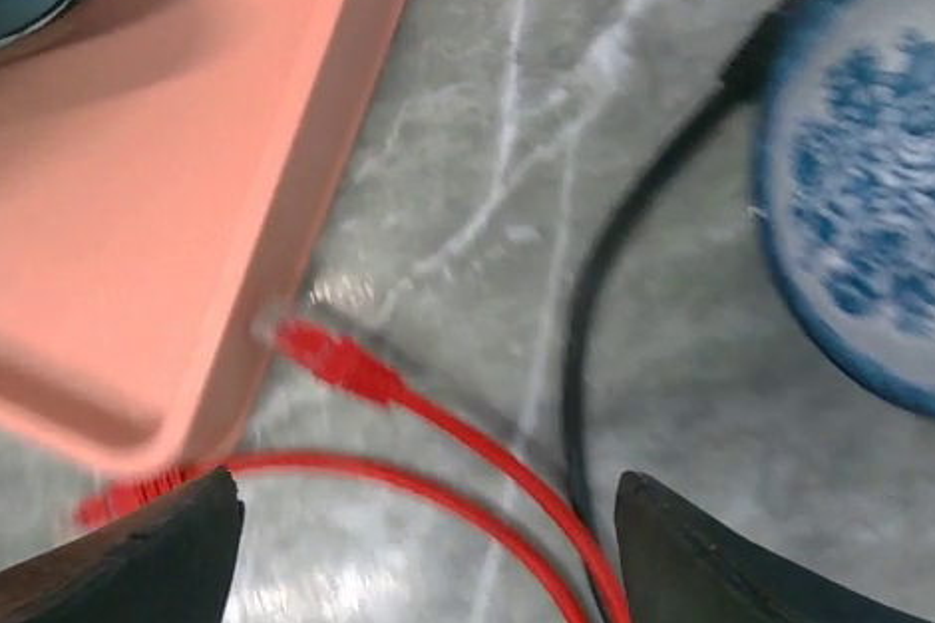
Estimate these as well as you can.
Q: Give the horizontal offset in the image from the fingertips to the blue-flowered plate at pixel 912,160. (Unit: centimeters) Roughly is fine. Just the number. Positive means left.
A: -13
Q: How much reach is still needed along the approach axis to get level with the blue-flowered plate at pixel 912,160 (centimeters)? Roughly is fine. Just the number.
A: 11
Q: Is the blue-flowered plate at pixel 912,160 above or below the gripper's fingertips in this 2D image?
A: above
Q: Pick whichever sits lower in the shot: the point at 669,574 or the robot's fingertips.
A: the point at 669,574
